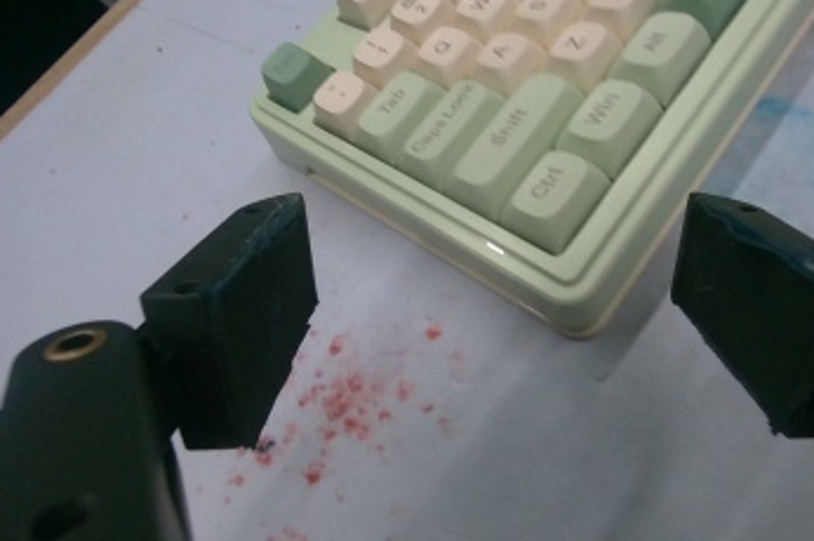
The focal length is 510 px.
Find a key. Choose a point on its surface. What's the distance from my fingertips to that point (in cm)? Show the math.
Where the fingertips would meet: at (491, 237), depth ≈ 10.8 cm
Key: at (561, 194), depth ≈ 11.6 cm
Ahead = object depth - fingertip depth = 11.6 - 10.8 = 0.8 cm
Right of the fingertips ≈ 1.6 cm
Down from the fingertips ≈ -1.0 cm
Distance = √(ahead² + right² + down²) = √(0.8² + 1.6² + (-1.0)²) = 2.0 cm
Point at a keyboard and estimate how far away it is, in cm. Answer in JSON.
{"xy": [514, 109], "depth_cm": 13.2}
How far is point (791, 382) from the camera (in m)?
0.076
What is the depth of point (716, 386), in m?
0.113
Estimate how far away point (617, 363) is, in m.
0.123
